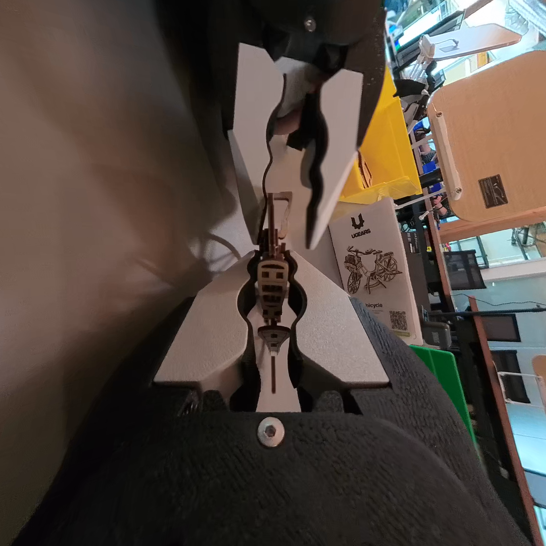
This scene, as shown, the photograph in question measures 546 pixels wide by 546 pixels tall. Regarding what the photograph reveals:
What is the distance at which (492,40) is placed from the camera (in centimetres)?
71.1

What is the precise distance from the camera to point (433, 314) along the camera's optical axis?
1488 millimetres

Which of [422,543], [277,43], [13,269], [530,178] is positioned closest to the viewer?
[422,543]

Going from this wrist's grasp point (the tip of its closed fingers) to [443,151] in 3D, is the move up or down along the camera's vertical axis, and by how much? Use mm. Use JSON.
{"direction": "up", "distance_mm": 275}

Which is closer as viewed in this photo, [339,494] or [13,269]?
[339,494]

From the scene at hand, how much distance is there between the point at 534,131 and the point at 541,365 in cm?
123.3

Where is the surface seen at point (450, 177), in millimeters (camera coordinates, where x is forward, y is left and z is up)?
(535, -415, 222)

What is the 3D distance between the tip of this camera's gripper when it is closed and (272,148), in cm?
15.1

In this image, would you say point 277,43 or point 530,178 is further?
point 530,178

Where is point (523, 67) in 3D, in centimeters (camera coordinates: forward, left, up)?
(50.2, -55.0, 45.0)

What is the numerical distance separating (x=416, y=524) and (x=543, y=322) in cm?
432.6

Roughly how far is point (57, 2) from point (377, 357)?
213mm

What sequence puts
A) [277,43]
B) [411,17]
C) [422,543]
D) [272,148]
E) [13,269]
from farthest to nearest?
[411,17] > [272,148] > [277,43] > [13,269] > [422,543]

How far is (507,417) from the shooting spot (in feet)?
3.752

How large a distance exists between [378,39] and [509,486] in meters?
1.783

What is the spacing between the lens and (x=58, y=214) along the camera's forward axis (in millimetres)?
97

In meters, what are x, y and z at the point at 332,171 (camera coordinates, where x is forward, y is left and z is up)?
(0.137, -0.035, 0.060)

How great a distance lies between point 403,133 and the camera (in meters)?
0.490

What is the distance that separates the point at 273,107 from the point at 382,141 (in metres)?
0.500

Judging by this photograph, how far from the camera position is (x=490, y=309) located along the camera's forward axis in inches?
122.56

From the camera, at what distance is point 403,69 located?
4.365ft

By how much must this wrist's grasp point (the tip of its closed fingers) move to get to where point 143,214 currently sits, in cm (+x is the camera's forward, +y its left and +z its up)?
(-2.8, 7.0, 1.8)

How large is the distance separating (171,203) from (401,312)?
251 mm

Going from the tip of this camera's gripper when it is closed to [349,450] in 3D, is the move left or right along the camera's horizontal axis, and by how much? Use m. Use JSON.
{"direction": "right", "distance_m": 0.016}

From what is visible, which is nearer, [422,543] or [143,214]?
[422,543]

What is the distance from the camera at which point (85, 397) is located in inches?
3.63

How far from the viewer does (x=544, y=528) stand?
4.345ft
